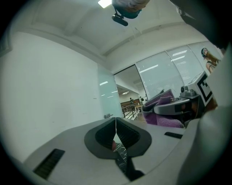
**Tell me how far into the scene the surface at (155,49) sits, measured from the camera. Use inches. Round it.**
47 in

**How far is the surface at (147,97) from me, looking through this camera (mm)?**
1369 mm

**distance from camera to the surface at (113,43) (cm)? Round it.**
156 cm

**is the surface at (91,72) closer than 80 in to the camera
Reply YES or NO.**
YES

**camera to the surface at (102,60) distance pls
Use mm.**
1840 mm

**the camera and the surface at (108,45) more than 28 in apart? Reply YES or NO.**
YES

